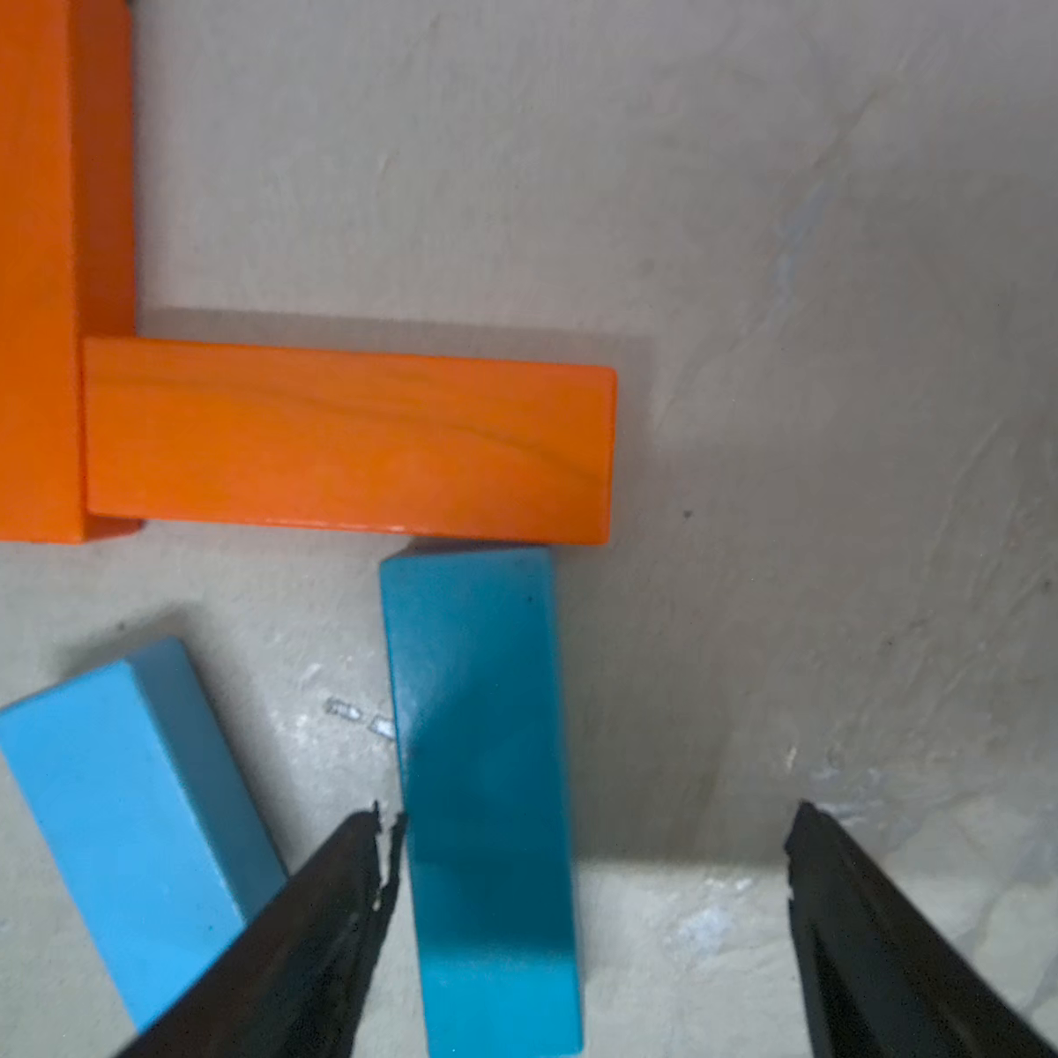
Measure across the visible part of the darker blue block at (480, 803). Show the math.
Actual span ≈ 2.9 cm
Opposite edges: (404, 809), (568, 798)
Span in the image = √((568 − 404)² + (809 − 798)²) = 164 px
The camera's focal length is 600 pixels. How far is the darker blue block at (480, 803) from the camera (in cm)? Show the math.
Depth = focal length × actual span ÷ span in the image = 600 × 2.9 ÷ 164 = 10.6 cm
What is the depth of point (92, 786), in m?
0.106
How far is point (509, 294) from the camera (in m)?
0.112
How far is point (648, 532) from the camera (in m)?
0.117
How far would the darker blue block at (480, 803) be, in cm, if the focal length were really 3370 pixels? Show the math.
Depth = focal length × actual span ÷ span in the image = 3370 × 2.9 ÷ 164 = 59.6 cm
